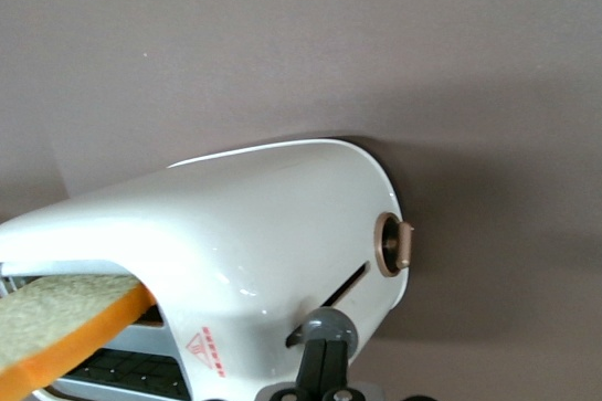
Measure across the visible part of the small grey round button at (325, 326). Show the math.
True size ≈ 2.3 cm
Edge pixels: (304, 319), (358, 337)
Size in the image = √((358 - 304)² + (337 - 319)²) = 57 px
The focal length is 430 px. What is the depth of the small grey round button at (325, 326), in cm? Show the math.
Distance = focal length · true size / size in the image = 430 · 2.3 / 57 = 17.4 cm
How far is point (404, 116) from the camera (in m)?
0.275
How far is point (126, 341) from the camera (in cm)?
21.0
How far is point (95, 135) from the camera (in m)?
0.408
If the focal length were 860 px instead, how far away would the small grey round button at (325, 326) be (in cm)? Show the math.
Distance = focal length · true size / size in the image = 860 · 2.3 / 57 = 34.7 cm
